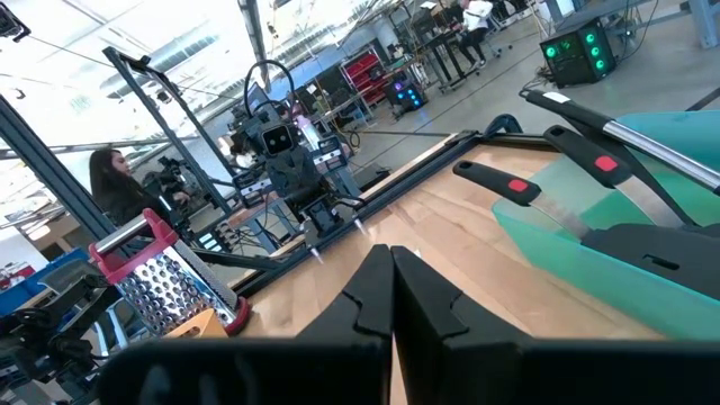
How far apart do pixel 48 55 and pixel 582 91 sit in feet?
18.53

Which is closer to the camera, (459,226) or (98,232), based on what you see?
(459,226)

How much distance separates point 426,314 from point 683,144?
1.319ft

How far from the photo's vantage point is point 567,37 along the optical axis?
10.870 feet

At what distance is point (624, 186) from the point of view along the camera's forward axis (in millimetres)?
312

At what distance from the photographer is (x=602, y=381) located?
3.4 cm

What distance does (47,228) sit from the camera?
433.0 centimetres

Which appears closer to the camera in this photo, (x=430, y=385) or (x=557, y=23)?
(x=430, y=385)

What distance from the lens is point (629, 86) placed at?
2.88m

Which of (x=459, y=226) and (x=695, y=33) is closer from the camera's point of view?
(x=459, y=226)

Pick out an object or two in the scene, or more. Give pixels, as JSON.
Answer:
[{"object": "person", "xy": [107, 179]}]

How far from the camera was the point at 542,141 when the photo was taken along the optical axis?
57.9cm

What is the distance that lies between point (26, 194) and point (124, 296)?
5.05 m

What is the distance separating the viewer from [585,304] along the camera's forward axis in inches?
11.69

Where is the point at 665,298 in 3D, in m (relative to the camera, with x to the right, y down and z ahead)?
(0.184, 0.059, 0.216)

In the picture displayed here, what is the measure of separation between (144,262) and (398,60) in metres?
5.33

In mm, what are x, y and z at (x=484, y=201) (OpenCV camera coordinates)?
(189, 3, 547)

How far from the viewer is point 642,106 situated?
8.197 feet
